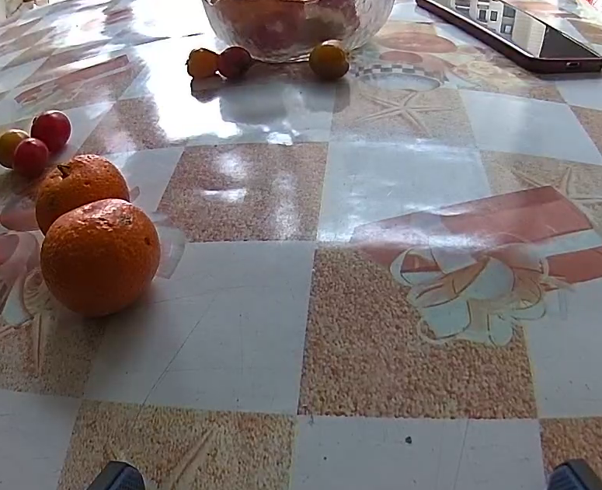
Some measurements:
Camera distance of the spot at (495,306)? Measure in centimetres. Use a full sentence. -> The spot at (495,306) sits 13.8 cm from the camera.
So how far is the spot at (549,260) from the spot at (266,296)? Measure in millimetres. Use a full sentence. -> The estimated distance from the spot at (266,296) to the spot at (549,260) is 97 mm.
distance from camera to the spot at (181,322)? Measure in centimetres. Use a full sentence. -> The spot at (181,322) lies at roughly 14.4 cm from the camera.
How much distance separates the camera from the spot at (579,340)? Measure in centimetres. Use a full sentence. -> In camera coordinates, the spot at (579,340) has a depth of 12.6 cm.
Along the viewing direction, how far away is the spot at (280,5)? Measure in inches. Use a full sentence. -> The spot at (280,5) appears at a camera distance of 9.2 in.
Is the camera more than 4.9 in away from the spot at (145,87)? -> Yes
